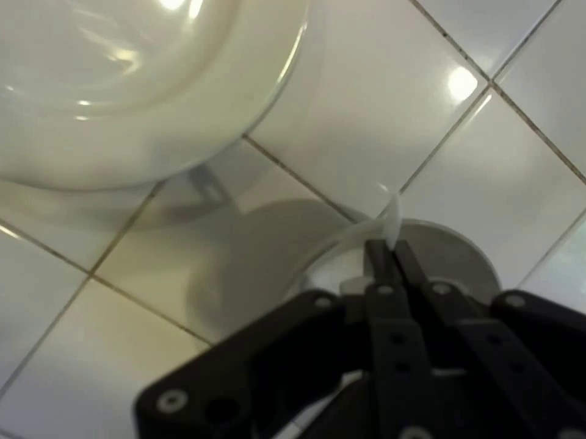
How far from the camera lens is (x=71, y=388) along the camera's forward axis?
0.886 ft

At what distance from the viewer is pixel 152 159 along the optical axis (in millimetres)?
220

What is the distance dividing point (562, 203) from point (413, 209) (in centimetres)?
10.5

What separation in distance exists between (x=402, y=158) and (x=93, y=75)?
0.17m

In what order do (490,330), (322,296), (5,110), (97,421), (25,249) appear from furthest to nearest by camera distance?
1. (97,421)
2. (25,249)
3. (5,110)
4. (322,296)
5. (490,330)

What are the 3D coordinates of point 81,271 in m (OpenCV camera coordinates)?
(-0.116, 0.029, 0.251)

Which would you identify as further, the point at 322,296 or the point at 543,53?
the point at 543,53

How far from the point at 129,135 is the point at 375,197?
140 mm

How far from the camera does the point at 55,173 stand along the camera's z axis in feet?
0.70

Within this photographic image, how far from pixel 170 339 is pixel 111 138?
4.88 inches

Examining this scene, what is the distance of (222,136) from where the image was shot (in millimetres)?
221

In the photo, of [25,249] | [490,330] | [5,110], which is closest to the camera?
[490,330]

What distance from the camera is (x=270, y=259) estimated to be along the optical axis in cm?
26.7

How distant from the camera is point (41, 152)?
0.21m

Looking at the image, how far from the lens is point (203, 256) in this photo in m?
0.26

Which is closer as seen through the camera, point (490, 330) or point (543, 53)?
point (490, 330)

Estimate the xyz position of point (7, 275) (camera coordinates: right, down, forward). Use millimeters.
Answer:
(-153, 30, 246)

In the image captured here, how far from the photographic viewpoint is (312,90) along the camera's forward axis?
0.794 ft

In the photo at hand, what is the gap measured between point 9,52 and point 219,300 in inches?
6.40

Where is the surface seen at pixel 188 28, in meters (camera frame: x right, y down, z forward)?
(-0.050, -0.092, 0.217)

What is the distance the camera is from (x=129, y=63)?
21.8cm

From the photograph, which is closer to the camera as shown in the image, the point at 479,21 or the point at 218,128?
the point at 218,128

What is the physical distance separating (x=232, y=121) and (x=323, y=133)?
55 millimetres
